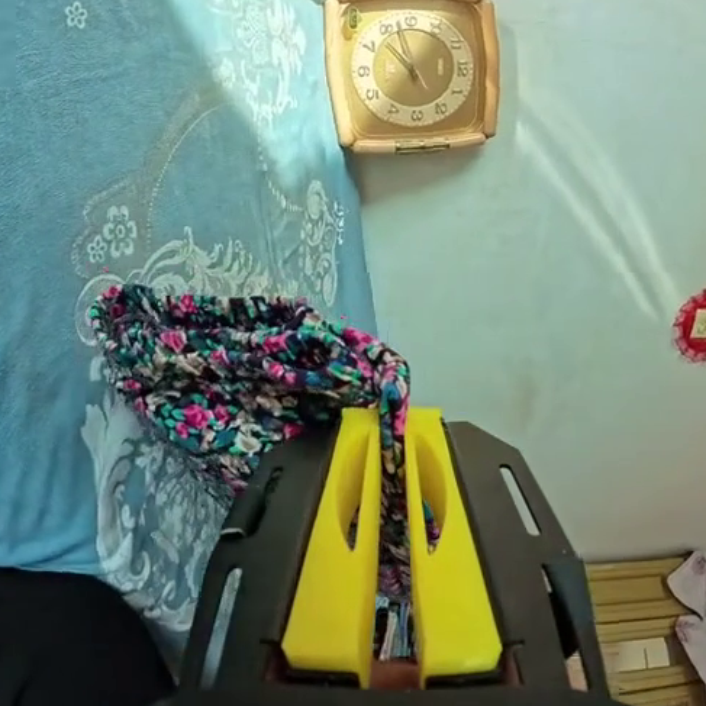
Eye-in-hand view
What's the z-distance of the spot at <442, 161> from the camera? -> Roughly 37.8in.
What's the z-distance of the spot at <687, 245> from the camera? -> Roughly 35.1in.
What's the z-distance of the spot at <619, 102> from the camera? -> Roughly 30.6in.
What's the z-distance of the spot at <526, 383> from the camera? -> Roughly 48.8in.
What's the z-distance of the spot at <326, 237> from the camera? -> Roughly 31.4in.
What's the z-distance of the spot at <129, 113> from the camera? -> Roughly 11.8in.
